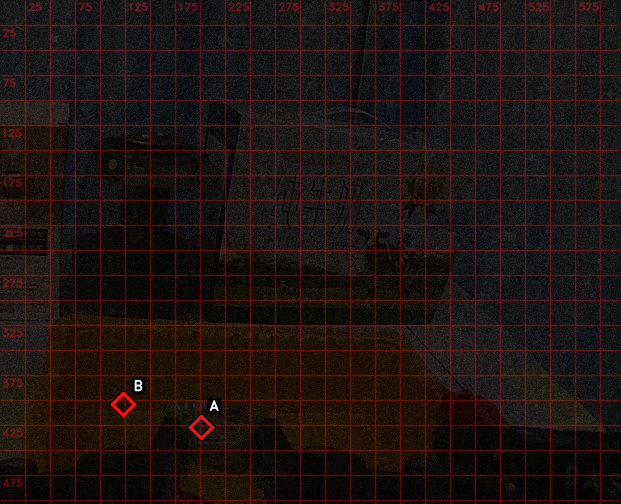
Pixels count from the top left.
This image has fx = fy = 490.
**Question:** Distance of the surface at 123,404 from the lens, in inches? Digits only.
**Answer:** 12.6

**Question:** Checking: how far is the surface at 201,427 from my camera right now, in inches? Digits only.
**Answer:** 5.1

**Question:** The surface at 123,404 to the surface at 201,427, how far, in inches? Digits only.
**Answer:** 8.7

